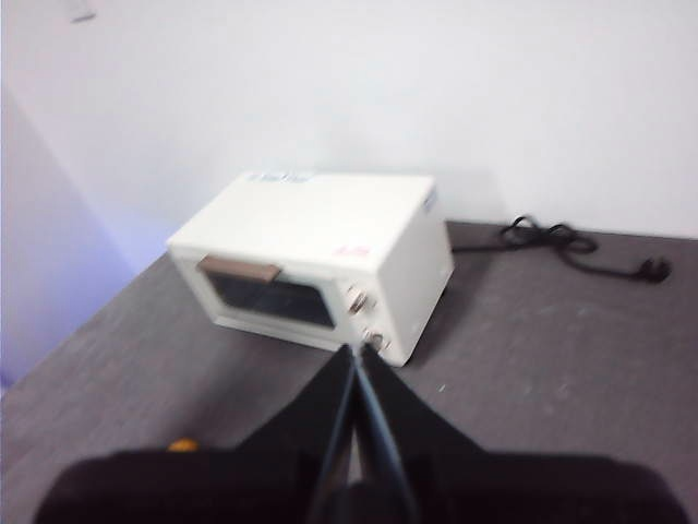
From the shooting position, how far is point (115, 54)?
3.377 feet

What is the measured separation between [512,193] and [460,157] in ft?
0.350

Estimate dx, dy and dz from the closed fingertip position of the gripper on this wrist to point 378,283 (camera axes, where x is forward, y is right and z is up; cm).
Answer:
(44.3, 2.5, -0.1)

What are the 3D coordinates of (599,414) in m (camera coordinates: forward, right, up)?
(0.572, 0.279, -0.178)

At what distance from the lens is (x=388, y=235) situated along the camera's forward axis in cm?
60.4

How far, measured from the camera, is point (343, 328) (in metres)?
0.677

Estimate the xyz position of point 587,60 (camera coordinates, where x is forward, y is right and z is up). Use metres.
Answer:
(0.645, 0.299, 0.261)

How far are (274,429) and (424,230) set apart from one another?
0.600 metres

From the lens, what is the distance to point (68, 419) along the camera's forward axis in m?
0.783

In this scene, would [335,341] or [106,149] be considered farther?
[106,149]

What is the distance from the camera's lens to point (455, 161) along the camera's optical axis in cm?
83.9

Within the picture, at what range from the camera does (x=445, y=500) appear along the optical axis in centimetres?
5.4

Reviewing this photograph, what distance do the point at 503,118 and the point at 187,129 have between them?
2.257ft

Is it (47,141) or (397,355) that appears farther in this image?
(47,141)

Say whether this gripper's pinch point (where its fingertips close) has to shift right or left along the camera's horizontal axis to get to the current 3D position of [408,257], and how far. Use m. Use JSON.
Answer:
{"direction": "right", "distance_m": 0.066}

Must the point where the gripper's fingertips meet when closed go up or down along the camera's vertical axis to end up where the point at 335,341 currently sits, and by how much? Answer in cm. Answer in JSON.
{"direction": "down", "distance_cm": 9.1}

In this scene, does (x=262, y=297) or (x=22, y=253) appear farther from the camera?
(x=22, y=253)

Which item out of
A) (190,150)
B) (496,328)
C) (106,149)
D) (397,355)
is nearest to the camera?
(397,355)

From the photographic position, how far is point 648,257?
0.739 meters

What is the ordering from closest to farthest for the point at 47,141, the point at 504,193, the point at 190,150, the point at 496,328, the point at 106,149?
the point at 496,328 → the point at 504,193 → the point at 190,150 → the point at 106,149 → the point at 47,141

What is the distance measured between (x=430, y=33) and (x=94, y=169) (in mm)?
1081

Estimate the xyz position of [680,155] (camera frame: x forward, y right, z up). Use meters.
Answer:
(0.673, 0.439, 0.143)

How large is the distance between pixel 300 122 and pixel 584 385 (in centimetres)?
65.0

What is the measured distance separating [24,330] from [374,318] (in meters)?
1.328

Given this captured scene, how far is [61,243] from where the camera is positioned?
5.001 feet

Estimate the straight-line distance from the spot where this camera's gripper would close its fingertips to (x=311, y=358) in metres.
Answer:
0.635

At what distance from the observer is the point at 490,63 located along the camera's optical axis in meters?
0.703
